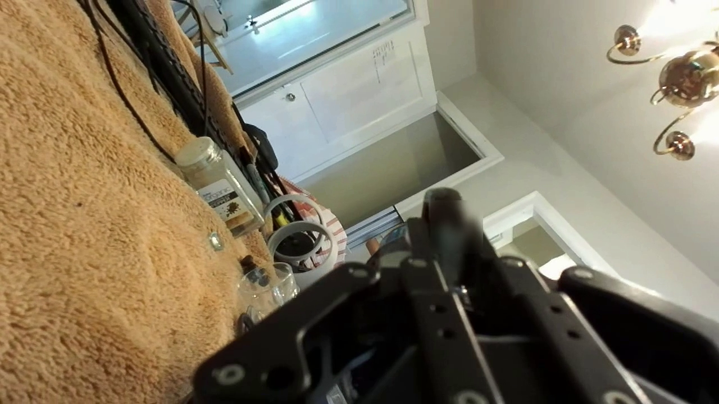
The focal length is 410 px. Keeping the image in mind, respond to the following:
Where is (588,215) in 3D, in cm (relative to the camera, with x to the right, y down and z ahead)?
(168.9, 8.3, 309.2)

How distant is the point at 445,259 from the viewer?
14.7 cm

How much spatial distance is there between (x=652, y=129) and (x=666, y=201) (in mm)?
507

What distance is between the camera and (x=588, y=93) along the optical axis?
294.1 centimetres

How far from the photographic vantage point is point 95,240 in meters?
0.21

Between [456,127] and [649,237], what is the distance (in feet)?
6.07

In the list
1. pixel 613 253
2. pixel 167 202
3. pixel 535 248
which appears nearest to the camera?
pixel 167 202

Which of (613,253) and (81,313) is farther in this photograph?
(613,253)

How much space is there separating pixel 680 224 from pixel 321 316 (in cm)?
329.6

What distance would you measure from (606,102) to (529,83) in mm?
848

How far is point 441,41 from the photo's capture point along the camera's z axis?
397.0 cm

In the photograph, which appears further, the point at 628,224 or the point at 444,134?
the point at 444,134

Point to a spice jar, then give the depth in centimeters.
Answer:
[219, 184], 39.6 centimeters

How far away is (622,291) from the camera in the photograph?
112 mm

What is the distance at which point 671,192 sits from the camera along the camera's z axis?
263.2 cm

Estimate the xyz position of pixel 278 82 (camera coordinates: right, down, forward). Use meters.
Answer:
(-0.741, -1.076, 3.629)

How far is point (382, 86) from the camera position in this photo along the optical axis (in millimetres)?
3919

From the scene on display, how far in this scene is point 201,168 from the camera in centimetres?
38.7
